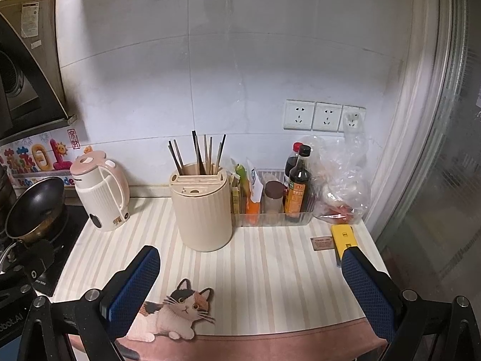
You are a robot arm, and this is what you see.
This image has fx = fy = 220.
Is the utensil holder at 201,211 on the right-hand or left-hand side of the yellow box at 343,236 in this picture? -> Left
To get to the yellow box at 343,236, must the printed cat at 175,313 move right or left in the picture? -> Right
To bring the chopsticks at 199,153 to the yellow box at 343,236, is the motion to the right or to the left in the image? -> Right
If the robot picked up the chopsticks at 199,153, which way would it have to carry it in the image to reach the printed cat at 175,313, down or up? -> Down
Is the utensil holder at 201,211 wider than 9 centimeters in width? -> Yes
Please state whether the chopsticks at 199,153 is down or up from the utensil holder at 201,211 in the image frame. -> Up
